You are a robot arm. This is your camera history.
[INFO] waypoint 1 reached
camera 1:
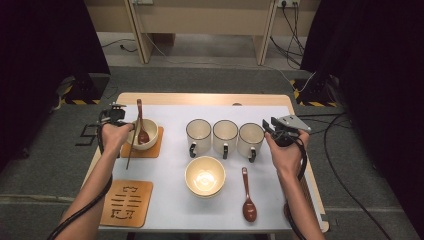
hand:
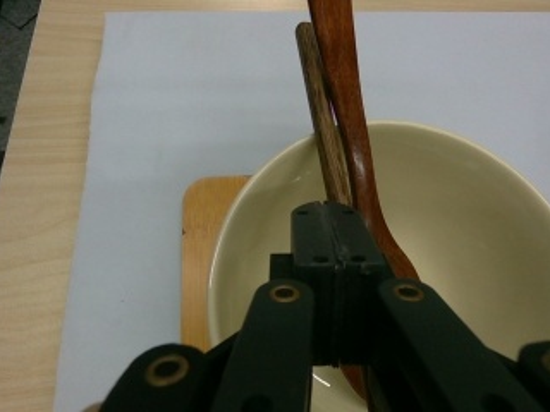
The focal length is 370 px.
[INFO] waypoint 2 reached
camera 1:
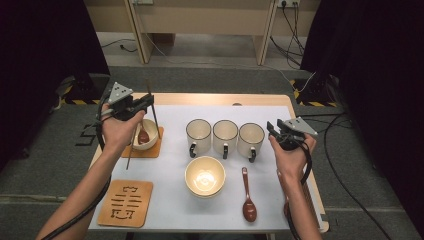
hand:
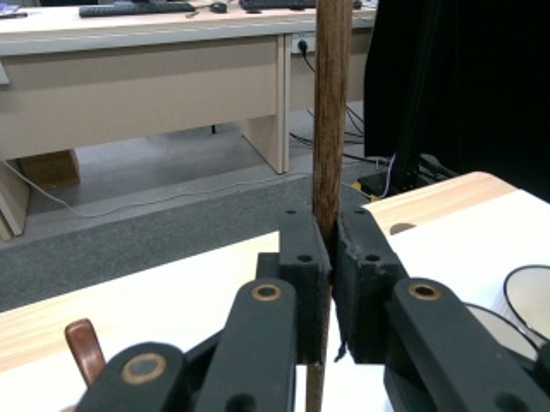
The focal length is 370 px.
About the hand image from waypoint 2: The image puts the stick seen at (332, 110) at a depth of 0.087 meters.
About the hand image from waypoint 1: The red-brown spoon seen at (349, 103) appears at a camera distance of 0.126 meters.
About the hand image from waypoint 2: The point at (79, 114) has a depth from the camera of 1.389 meters.
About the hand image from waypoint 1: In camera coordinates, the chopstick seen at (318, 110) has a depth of 0.127 meters.
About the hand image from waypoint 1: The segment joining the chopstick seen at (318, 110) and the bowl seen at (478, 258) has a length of 0.090 meters.
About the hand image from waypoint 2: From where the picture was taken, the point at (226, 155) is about 2.118 meters away.
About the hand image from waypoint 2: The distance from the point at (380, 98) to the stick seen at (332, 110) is 1.611 meters.
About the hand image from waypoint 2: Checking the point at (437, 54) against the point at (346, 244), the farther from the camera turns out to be the point at (437, 54).
